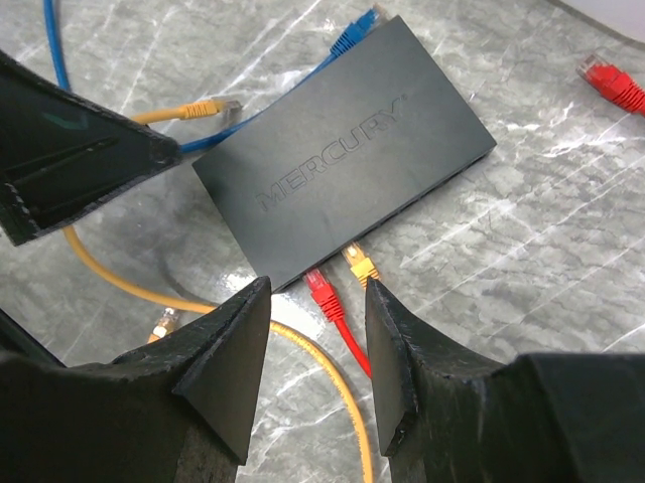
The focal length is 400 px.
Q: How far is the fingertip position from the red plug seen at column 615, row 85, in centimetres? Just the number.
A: 21.4
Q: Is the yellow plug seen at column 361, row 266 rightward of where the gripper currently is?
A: yes
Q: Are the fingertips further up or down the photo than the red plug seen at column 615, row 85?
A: down
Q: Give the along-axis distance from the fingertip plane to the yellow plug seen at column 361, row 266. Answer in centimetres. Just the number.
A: 5.9
